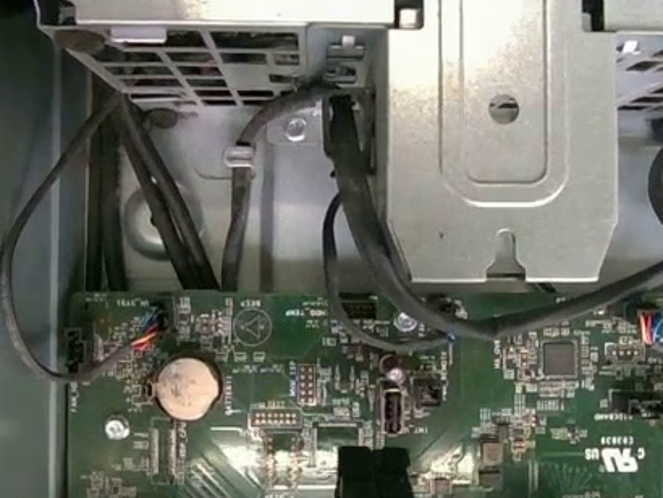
Q1. What is the depth value of the surface at (x=469, y=435), in meters? Roughly is fine.
A1. 0.22

Q2. Tell me which of the metal drive cage at (x=490, y=70) and the surface at (x=367, y=445) is more distant from the lens.
A2. surface at (x=367, y=445)

Q3. depth from camera for the coin battery at (x=185, y=387)
Measure in meters. Roughly is fine.
A3. 0.21

Q4. Say the depth of the surface at (x=639, y=143). Measure in meters. Roughly is fine.
A4. 0.23

